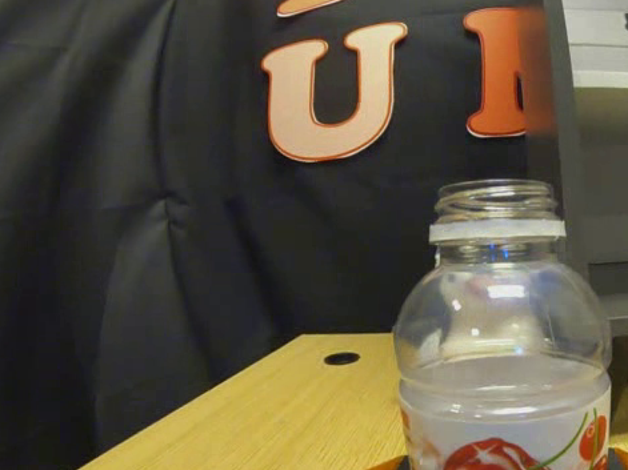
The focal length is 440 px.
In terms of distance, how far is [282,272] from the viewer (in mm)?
893

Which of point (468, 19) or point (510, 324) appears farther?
point (468, 19)

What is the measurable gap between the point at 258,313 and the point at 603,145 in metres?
0.78

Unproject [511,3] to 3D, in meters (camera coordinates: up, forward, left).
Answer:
(0.545, 0.679, -0.329)

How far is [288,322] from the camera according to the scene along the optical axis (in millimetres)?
902

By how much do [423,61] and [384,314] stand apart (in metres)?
0.56

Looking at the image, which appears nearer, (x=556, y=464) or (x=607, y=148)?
(x=556, y=464)

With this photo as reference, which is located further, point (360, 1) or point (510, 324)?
point (360, 1)

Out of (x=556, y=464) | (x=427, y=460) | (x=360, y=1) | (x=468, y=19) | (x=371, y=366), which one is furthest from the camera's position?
(x=360, y=1)

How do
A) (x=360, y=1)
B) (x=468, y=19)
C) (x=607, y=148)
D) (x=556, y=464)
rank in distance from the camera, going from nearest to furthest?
(x=556, y=464) → (x=607, y=148) → (x=468, y=19) → (x=360, y=1)

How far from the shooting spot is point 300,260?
877mm

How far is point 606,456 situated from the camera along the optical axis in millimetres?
85

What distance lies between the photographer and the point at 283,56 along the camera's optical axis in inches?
35.01

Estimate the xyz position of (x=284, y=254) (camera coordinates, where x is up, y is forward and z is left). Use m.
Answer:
(-0.045, 0.892, 0.062)

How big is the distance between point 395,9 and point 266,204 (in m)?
0.53

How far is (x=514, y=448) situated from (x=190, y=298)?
918mm

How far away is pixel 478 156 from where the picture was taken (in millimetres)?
691

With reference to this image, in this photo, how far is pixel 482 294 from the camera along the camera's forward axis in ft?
0.33

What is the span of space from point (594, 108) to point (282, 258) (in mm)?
693

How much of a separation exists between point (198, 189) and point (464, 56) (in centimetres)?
64.0

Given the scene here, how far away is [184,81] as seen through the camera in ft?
3.18

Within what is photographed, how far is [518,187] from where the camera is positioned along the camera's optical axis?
10.5 cm

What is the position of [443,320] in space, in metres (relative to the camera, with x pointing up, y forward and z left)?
(-0.025, 0.105, -0.033)
